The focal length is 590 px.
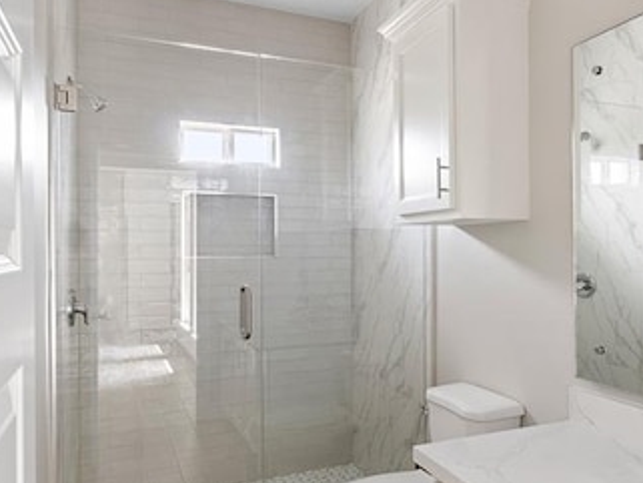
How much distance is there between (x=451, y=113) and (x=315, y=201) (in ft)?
4.50

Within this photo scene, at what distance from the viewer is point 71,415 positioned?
2.75 meters

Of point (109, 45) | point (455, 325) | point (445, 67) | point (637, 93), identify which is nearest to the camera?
point (637, 93)

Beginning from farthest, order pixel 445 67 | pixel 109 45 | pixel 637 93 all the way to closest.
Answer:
pixel 109 45 > pixel 445 67 > pixel 637 93

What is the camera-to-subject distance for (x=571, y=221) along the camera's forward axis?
1.73 meters

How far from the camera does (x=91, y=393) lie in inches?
113

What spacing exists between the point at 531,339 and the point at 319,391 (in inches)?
59.5

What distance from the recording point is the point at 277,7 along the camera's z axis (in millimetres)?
3380

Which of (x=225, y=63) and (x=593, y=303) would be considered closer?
(x=593, y=303)

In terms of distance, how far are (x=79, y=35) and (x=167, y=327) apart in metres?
1.40

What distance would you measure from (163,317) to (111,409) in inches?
19.0

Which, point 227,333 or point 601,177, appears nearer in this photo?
point 601,177

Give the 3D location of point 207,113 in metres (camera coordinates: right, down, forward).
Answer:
(-0.54, -0.62, 2.99)

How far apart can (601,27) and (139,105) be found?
6.90 feet

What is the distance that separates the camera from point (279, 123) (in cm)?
309

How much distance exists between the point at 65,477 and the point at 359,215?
1.78 meters

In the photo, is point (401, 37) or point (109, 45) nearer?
point (401, 37)

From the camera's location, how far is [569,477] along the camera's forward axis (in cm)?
130

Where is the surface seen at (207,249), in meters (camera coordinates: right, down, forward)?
(-0.54, 0.04, 3.03)

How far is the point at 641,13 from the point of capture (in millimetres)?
1483

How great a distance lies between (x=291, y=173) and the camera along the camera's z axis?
10.2 feet

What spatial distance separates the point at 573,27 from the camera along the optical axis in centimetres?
174

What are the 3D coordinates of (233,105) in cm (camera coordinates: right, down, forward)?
(-42, -67, 302)
